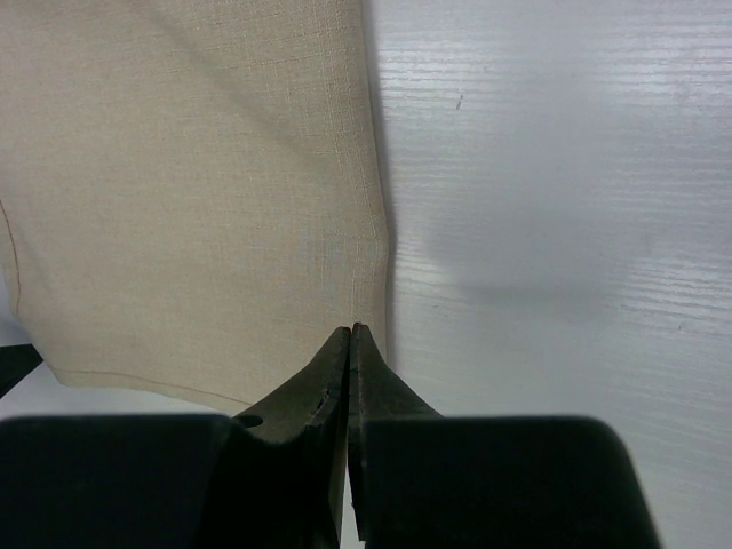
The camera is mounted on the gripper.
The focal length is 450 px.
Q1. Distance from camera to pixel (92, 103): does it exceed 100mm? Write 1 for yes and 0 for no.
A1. 1

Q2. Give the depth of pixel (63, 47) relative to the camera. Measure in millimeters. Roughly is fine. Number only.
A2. 216

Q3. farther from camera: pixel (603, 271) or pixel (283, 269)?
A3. pixel (283, 269)

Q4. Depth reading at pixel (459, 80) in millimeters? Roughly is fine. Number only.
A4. 160

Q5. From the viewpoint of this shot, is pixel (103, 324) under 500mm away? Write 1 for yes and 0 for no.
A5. 1

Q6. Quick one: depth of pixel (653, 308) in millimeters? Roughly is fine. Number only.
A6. 163

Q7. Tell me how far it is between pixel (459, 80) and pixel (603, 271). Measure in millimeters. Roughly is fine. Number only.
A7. 87

